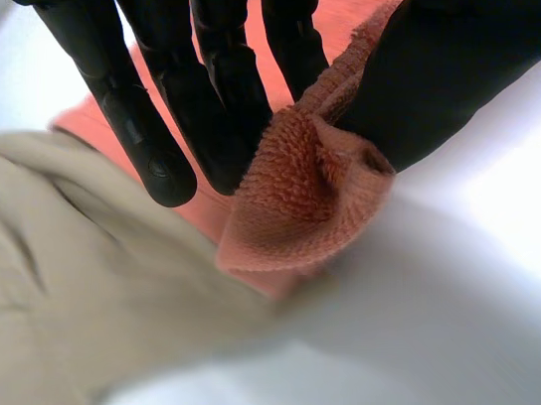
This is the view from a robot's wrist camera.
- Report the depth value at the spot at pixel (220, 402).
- Around 225 mm
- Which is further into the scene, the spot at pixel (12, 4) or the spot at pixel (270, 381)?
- The spot at pixel (12, 4)
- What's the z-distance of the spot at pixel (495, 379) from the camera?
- Around 189 mm
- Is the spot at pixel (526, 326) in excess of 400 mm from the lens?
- No
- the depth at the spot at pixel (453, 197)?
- Around 220 mm
